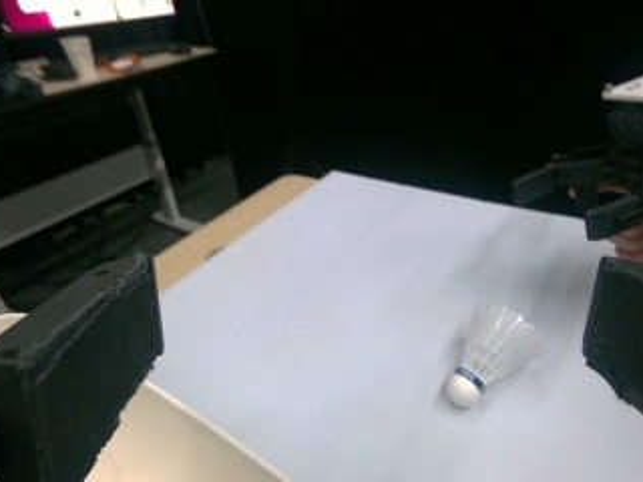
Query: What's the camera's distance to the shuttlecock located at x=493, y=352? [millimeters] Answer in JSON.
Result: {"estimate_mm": 334}
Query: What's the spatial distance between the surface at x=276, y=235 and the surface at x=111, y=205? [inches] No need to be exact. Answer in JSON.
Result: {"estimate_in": 80}
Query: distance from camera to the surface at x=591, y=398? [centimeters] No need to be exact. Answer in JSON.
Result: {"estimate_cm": 33}
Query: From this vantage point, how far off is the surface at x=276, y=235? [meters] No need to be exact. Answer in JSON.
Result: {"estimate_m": 0.58}
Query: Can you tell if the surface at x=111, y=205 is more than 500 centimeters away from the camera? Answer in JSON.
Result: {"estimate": false}
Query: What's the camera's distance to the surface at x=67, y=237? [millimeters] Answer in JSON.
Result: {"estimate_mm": 2123}
